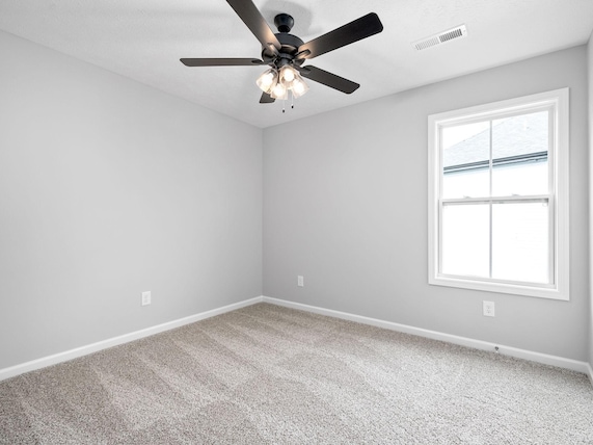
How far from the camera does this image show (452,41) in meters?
2.26

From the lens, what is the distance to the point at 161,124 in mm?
3270

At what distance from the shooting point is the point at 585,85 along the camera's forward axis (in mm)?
2252

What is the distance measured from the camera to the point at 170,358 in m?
2.64

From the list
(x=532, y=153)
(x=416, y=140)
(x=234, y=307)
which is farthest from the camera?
(x=234, y=307)

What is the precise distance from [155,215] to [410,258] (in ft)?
8.62

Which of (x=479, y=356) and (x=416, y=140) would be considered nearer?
(x=479, y=356)

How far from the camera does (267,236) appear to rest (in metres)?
4.39

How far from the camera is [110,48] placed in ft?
8.21

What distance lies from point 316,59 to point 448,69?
1169 mm

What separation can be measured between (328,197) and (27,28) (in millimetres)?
2921

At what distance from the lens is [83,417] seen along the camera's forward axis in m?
1.86

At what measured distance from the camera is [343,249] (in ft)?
11.9

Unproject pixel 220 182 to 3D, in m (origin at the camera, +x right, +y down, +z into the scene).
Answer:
(-0.92, -0.49, 3.84)

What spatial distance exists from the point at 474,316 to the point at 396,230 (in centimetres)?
106

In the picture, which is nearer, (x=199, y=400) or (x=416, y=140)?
(x=199, y=400)

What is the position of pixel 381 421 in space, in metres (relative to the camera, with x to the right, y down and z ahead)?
(0.49, 1.14, 1.77)

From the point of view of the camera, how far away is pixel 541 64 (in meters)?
2.43

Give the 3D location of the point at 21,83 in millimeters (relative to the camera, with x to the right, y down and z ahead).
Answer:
(-2036, -1029, 2403)

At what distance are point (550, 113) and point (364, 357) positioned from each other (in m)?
2.51

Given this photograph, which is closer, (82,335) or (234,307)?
(82,335)

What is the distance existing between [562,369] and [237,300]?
3.31 metres

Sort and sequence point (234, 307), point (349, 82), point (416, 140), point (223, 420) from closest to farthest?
point (223, 420) → point (349, 82) → point (416, 140) → point (234, 307)
